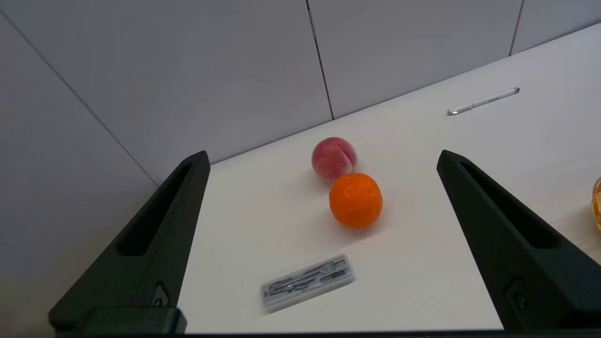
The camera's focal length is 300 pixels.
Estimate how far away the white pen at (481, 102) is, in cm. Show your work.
True size ≈ 14.5 cm
Edges: (447, 114), (520, 89)
Apparent size = √((520 - 447)² + (114 - 89)²) = 77 px
Depth = focal length × true size / apparent size = 300 × 14.5 / 77 = 56.5 cm
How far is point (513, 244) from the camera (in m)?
0.08
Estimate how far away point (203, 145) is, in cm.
60.7
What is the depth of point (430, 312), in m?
0.35
